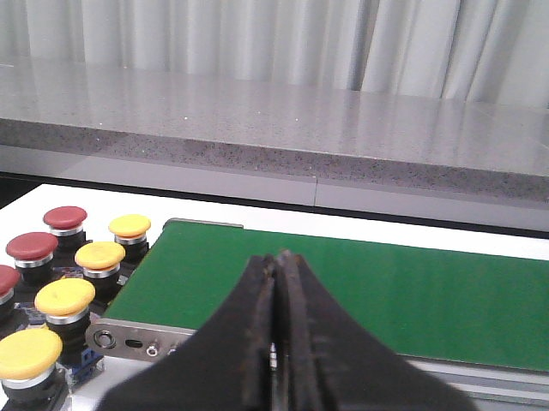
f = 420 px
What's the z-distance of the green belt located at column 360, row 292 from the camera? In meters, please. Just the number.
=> 0.340
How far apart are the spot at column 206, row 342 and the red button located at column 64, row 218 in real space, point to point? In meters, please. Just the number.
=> 0.379
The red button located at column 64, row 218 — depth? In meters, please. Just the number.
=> 0.400
